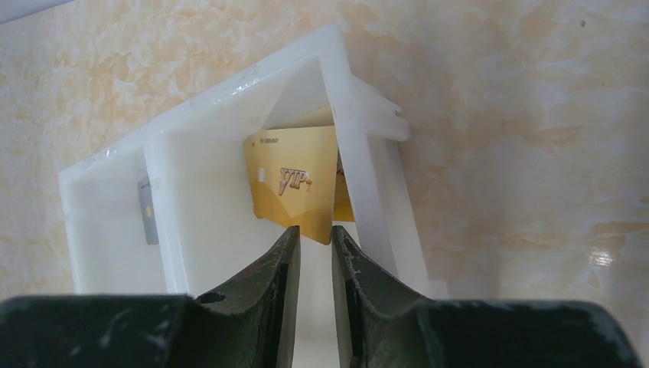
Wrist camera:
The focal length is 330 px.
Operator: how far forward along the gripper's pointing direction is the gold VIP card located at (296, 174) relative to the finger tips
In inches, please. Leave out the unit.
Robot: 1.3
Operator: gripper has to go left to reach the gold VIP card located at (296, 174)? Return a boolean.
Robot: True
